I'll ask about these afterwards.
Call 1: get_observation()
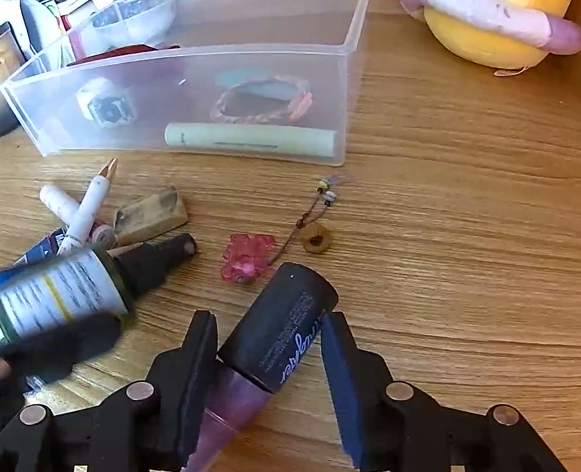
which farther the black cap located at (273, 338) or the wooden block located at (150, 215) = wooden block
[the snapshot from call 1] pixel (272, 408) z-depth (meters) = 0.123
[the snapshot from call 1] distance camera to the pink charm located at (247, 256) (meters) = 0.164
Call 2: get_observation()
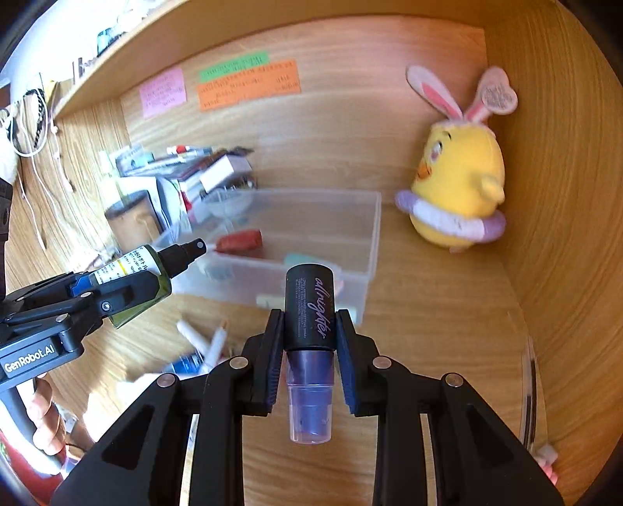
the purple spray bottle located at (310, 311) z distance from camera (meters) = 0.109
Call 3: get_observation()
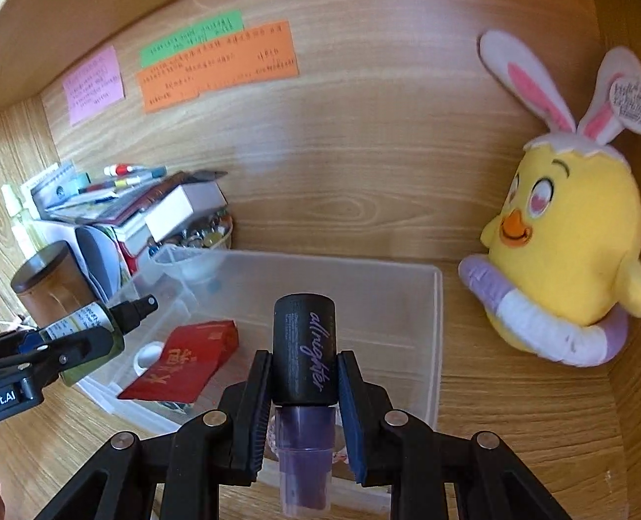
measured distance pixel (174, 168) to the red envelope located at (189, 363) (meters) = 0.279
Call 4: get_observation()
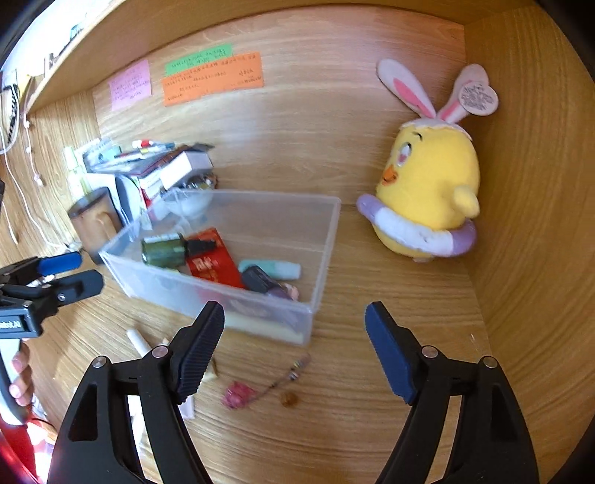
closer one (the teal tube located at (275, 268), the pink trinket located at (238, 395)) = pink trinket
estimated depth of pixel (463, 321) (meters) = 0.196
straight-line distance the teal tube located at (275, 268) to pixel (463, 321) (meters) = 0.227
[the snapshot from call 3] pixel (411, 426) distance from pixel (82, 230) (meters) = 0.347
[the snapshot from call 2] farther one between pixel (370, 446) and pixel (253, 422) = pixel (253, 422)
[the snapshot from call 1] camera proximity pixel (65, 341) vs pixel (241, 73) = pixel (65, 341)
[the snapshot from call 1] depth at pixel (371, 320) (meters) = 0.142
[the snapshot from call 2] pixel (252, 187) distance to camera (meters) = 0.413
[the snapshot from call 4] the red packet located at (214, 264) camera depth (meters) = 0.268
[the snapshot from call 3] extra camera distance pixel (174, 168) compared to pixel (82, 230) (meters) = 0.102
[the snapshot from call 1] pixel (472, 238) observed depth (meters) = 0.159
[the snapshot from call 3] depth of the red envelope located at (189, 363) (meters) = 0.187
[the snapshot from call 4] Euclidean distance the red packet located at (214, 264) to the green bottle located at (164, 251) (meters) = 0.064
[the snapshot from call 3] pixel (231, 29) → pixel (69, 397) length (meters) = 0.423
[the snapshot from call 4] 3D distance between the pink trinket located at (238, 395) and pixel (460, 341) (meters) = 0.224
